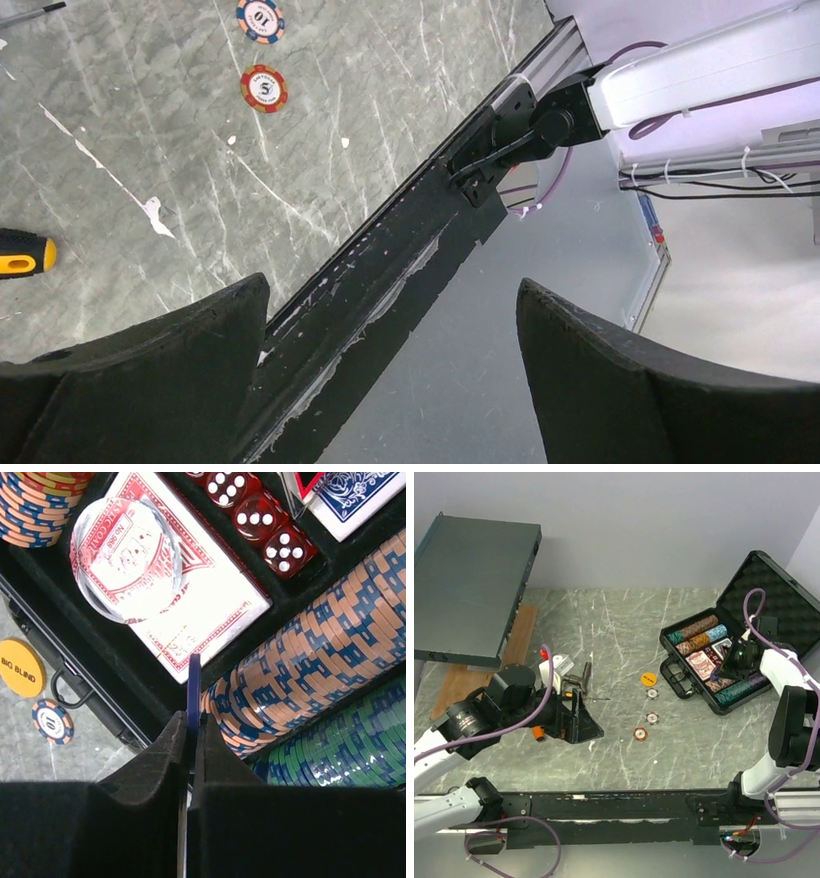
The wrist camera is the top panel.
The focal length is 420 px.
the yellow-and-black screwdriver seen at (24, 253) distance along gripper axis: 0.06 meters
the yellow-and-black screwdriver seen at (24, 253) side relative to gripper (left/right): left
